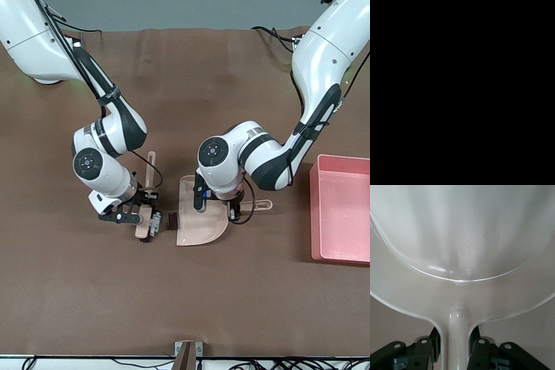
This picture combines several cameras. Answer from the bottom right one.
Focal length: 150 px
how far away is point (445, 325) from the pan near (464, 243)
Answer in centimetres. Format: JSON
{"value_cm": 9.1}

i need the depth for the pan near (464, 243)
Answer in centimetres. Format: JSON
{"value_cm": 17.1}

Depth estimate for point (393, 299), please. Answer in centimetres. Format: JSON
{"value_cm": 14.4}

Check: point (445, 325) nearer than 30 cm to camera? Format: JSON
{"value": true}

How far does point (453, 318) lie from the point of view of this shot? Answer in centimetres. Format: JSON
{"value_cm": 14.7}

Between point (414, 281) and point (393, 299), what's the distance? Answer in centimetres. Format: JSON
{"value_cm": 3.5}

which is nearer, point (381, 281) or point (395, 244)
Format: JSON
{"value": "point (381, 281)"}

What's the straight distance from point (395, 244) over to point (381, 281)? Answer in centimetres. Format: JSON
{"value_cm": 5.2}

